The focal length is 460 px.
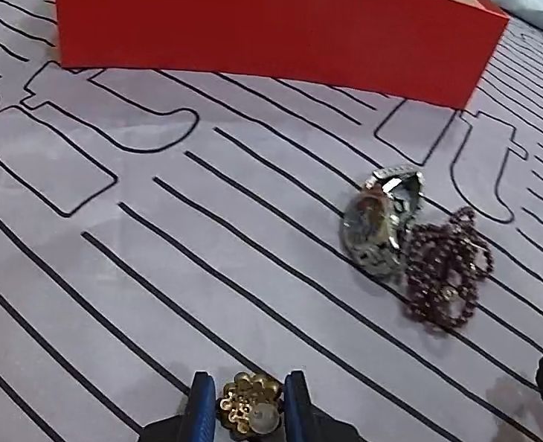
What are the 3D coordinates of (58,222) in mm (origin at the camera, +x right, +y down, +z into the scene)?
(-75, -1, 150)

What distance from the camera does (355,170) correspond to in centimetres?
19.7

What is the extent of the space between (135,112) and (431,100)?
0.161m

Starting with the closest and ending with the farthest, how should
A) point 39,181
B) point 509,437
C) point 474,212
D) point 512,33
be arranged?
point 509,437 → point 39,181 → point 474,212 → point 512,33

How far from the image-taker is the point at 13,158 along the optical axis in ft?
0.539

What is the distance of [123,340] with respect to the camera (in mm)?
130

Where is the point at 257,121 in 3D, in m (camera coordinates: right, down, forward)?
(-0.006, -0.045, 0.203)

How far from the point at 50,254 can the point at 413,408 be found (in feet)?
0.429

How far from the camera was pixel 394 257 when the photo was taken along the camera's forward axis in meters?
0.157

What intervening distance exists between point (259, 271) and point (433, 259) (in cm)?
6.3

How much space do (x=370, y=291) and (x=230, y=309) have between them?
5.1cm

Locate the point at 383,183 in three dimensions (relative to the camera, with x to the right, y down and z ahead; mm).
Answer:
(46, -16, 185)

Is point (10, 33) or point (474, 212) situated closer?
point (474, 212)

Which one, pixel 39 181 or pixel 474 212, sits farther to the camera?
pixel 474 212

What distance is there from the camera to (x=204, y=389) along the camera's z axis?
0.358ft

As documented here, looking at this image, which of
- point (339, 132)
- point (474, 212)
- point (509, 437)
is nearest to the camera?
point (509, 437)

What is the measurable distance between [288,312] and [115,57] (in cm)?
15.2

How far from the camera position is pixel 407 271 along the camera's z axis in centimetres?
15.9

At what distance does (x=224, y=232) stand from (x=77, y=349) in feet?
0.214

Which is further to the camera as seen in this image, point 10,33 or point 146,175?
point 10,33

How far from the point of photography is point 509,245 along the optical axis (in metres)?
0.189

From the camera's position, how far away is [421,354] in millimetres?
147

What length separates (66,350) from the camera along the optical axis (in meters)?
0.123
